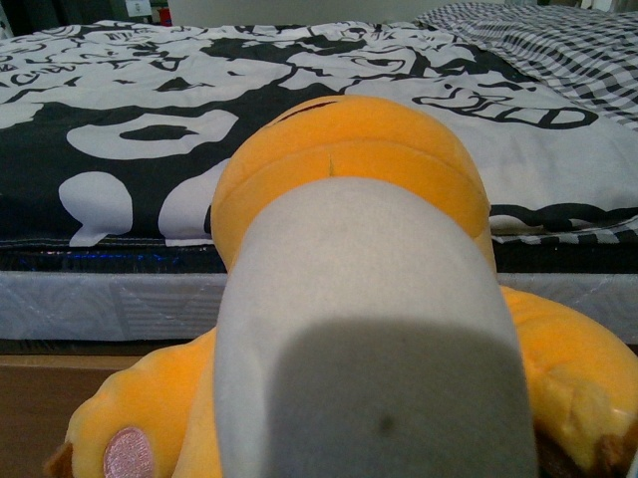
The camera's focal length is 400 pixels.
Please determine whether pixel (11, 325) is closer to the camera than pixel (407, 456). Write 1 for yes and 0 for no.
0
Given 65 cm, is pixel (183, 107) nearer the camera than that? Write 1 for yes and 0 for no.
1
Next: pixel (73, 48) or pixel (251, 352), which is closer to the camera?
Pixel (251, 352).
